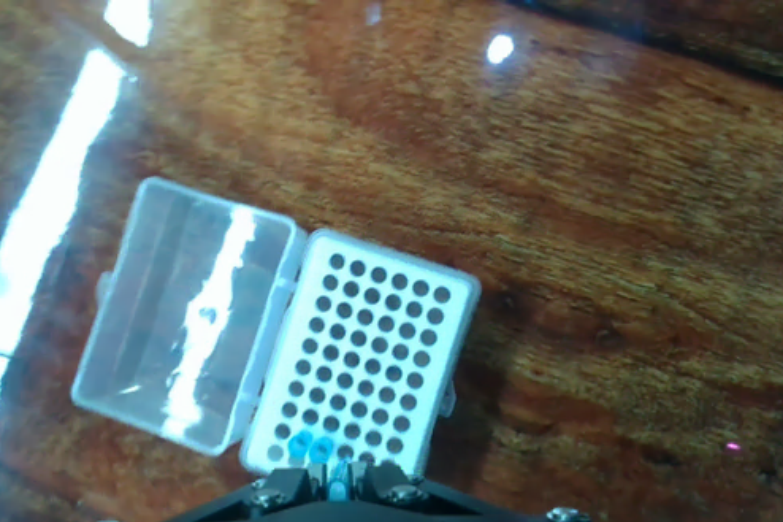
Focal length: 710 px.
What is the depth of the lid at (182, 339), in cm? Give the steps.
True span: about 13.3 cm
Endpoints: (152, 432), (228, 202)
Apparent span = sqrt((228 - 152)^2 + (432 - 202)^2) = 242 px
Distance = focal length * true span / apparent span = 710 * 13.3 / 242 = 39.0 cm
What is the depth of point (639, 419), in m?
0.386
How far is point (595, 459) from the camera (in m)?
0.386
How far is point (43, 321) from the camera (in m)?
0.404
